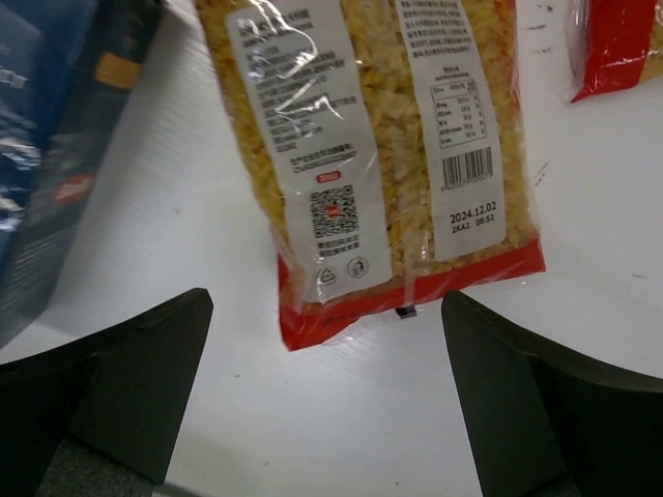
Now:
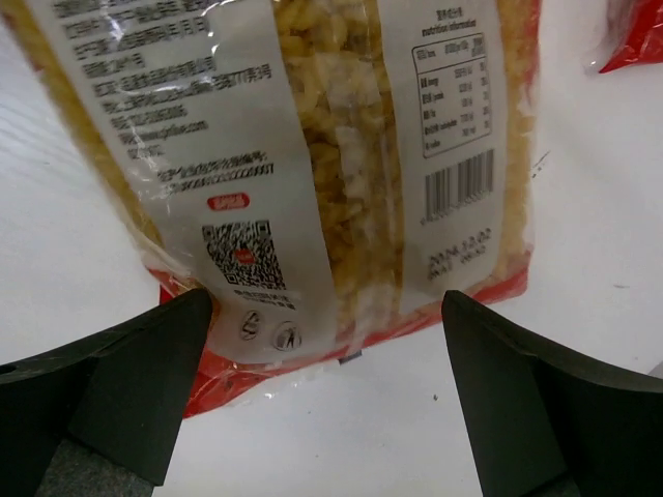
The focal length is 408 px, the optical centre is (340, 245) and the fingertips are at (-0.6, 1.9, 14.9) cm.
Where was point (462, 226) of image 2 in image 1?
[473, 196]
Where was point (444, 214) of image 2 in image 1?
[458, 186]
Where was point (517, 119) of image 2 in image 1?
[510, 134]
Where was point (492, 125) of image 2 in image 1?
[487, 132]
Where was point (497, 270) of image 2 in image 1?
[510, 239]
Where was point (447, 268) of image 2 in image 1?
[465, 226]
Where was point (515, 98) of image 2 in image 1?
[507, 121]
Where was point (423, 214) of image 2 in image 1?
[442, 184]
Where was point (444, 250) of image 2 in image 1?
[461, 211]
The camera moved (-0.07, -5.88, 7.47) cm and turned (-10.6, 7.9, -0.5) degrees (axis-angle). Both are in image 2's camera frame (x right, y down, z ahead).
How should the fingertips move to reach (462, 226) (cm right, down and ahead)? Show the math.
Same point in image 1: (473, 196)
Lens distortion: small
Corrected for the turn = (473, 196) rotated by (10.6, -7.9, 0.5) degrees = (418, 121)
Parallax in y = 121 − 226 = -105 px
Pixels from centre = 121 − 245 = -124 px
Depth = (focal length × move down − pixels from centre × move ahead) / parallax = (408 × (-5.88) − (-124) × 7.47) / (-105) = (-2399.04 − (-926.28)) / (-105) = -1472.76 / (-105) = 14.0 cm
Right of the camera = (x − centre x) × depth / focal length = (462 − 340) × 14.0 / 408 = 4.2 cm
Down from the camera = (y − centre y) × depth / focal length = (226 − 245) × 14.0 / 408 = -0.7 cm
Offset = (right, down, depth) − fingertips = (4.2, -0.7, 14.0) − (-0.6, 1.9, 14.9) = (4.8, -2.6, -0.9) cm
Is that point where the fingertips would close? no
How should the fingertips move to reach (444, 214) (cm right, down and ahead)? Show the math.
Same point in image 1: (458, 186)
Lens distortion: small
Corrected for the turn = (458, 186) rotated by (10.6, -7.9, 0.5) degrees = (404, 110)
Parallax in y = 110 − 214 = -104 px
Pixels from centre = 110 − 245 = -135 px
Depth = (focal length × move down − pixels from centre × move ahead) / parallax = (408 × (-5.88) − (-135) × 7.47) / (-104) = (-2399.04 − (-1008.45)) / (-104) = -1390.59 / (-104) = 13.4 cm
Right of the camera = (x − centre x) × depth / focal length = (444 − 340) × 13.4 / 408 = 3.4 cm
Down from the camera = (y − centre y) × depth / focal length = (214 − 245) × 13.4 / 408 = -1.0 cm
Offset = (right, down, depth) − fingertips = (3.4, -1.0, 13.4) − (-0.6, 1.9, 14.9) = (4.0, -2.9, -1.5) cm
Is that point where the fingertips would close? no
